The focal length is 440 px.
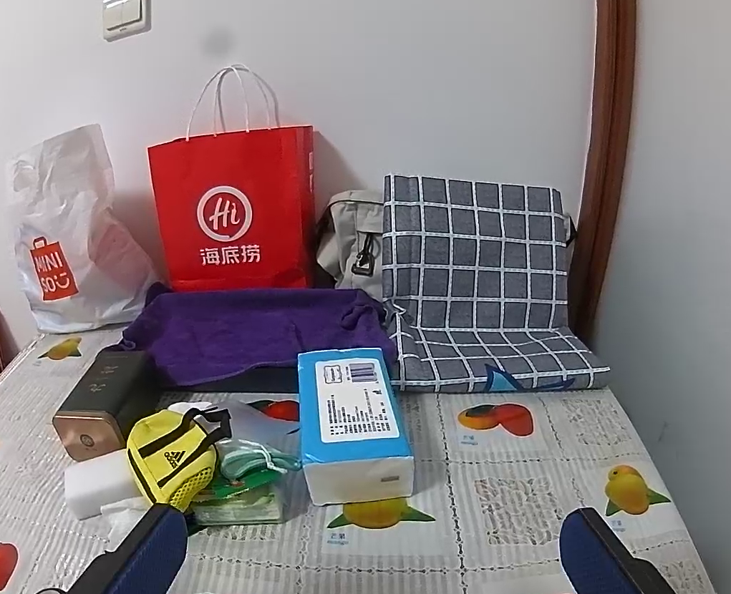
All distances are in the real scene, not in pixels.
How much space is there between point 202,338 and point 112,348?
130 mm

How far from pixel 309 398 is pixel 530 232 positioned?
0.396 meters

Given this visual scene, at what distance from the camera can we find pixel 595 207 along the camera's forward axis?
684mm

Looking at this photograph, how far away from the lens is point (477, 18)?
58.8 centimetres

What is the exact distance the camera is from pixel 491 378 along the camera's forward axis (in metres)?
0.473

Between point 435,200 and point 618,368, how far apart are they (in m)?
0.426

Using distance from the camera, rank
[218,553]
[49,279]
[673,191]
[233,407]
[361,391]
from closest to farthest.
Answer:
1. [218,553]
2. [361,391]
3. [233,407]
4. [673,191]
5. [49,279]

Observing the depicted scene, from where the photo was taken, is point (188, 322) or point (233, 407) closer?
point (233, 407)

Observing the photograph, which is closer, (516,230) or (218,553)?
(218,553)

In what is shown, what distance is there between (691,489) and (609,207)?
18.62 inches

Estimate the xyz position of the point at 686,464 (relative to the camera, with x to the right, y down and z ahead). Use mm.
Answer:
(436, 203, 443)

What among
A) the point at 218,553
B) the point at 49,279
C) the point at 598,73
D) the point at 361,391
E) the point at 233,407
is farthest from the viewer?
the point at 598,73

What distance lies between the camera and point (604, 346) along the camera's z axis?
715 millimetres

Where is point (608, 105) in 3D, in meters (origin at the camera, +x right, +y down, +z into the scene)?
(0.392, -0.340, 0.605)

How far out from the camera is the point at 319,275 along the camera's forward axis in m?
0.697

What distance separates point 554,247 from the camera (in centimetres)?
59.0

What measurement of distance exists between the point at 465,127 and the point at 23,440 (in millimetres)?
768

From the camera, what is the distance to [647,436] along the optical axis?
55.1cm

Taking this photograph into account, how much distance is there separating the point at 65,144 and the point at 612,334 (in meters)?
0.916

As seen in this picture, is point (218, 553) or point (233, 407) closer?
point (218, 553)

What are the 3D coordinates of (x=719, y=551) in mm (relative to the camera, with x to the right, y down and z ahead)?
(434, 280, 333)

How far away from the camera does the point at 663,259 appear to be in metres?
0.540

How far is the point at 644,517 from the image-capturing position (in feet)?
1.001
